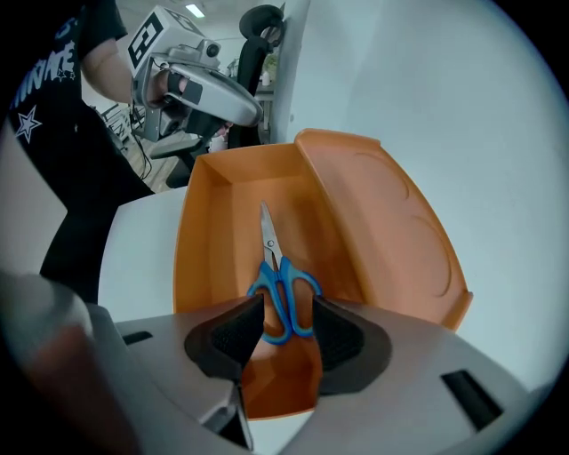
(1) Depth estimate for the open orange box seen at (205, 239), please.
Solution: 5.7 inches
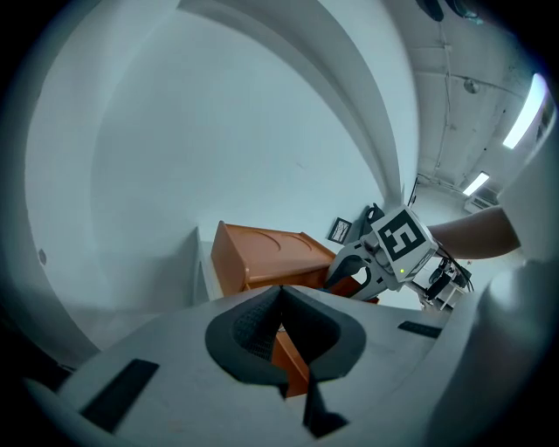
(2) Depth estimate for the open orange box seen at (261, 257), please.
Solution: 8.1 inches
